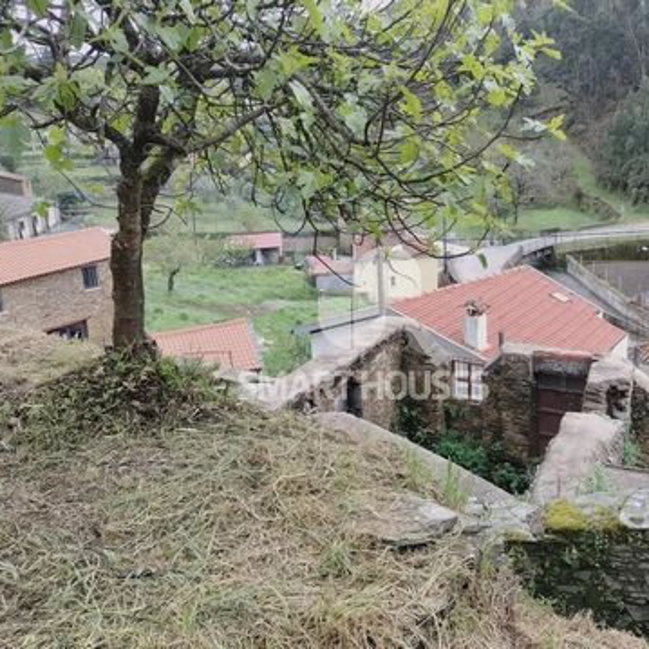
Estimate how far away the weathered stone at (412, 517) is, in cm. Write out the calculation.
Endpoints: (367, 504), (449, 532)
True size ~ 31.0 cm
Apparent size = sqrt((449 - 367)**2 + (532 - 504)**2) = 87 px
Focal length ~ 700 px
Depth = focal length * true size / apparent size = 700 * 31.0 / 87 = 249.4 cm
